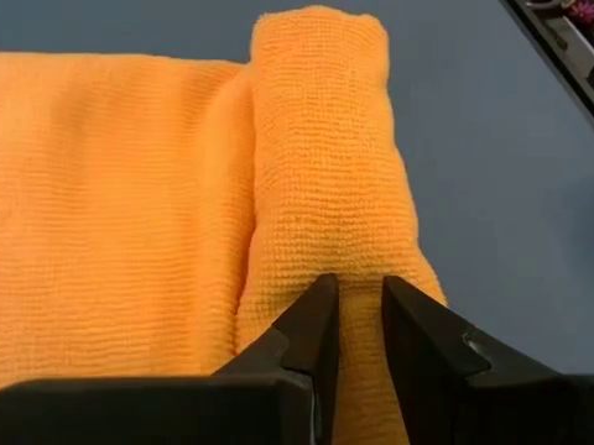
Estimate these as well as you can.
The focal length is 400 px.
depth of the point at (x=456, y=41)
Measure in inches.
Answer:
7.7 inches
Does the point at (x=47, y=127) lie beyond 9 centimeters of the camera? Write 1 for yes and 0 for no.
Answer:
1
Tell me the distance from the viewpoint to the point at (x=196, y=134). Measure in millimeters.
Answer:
150 millimeters
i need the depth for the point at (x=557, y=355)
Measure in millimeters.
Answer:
132 millimeters
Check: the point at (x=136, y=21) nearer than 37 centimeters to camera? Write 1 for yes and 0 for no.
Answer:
1
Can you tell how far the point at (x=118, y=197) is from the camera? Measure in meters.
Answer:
0.137 meters
